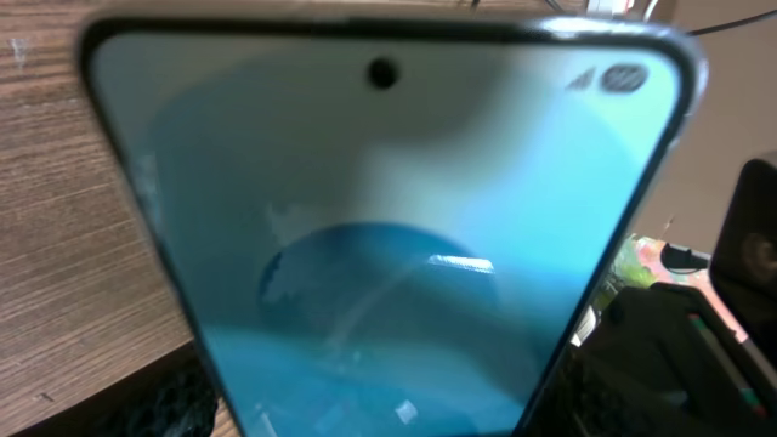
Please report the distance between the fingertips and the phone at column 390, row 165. Approx. 6.0 cm.
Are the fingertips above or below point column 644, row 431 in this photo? Above.
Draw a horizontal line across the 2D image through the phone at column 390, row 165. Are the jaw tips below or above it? Below.
